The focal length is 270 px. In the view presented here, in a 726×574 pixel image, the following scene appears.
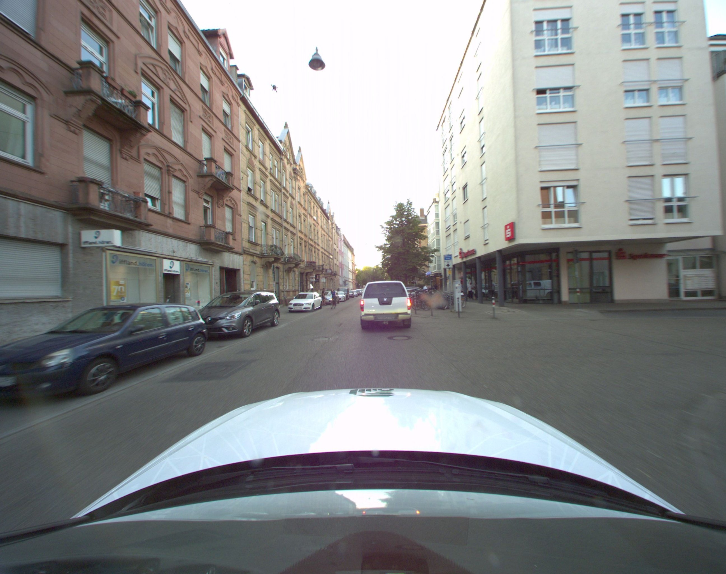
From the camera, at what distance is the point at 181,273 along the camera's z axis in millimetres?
12945

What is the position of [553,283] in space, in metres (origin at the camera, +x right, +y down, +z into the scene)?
(10.42, -0.09, 15.31)

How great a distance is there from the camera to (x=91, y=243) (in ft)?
28.1

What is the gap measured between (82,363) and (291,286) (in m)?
25.7

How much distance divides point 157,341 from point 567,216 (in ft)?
53.7

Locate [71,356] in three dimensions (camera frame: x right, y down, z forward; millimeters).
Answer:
(-4729, 1121, 4327)

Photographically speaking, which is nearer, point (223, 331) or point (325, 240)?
point (223, 331)

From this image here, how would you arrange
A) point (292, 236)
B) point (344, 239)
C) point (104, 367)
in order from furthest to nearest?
point (344, 239) > point (292, 236) > point (104, 367)

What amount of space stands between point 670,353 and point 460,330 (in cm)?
472

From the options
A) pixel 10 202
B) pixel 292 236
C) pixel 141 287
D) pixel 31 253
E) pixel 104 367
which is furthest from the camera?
pixel 292 236

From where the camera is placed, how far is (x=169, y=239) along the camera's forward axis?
12.3 metres

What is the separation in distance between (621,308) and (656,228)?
393 centimetres

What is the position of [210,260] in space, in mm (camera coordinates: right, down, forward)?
(-8843, -1389, 15259)

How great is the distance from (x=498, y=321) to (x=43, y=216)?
1547 cm

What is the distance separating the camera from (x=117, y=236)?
8.62 meters

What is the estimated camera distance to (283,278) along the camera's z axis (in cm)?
2708

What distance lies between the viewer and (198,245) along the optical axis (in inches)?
559

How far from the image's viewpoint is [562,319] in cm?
1131

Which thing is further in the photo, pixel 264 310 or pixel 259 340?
pixel 264 310

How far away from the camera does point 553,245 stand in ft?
46.4

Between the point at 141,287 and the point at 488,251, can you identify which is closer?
the point at 141,287

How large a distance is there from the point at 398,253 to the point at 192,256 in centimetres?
2400

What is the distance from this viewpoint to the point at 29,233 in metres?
7.31
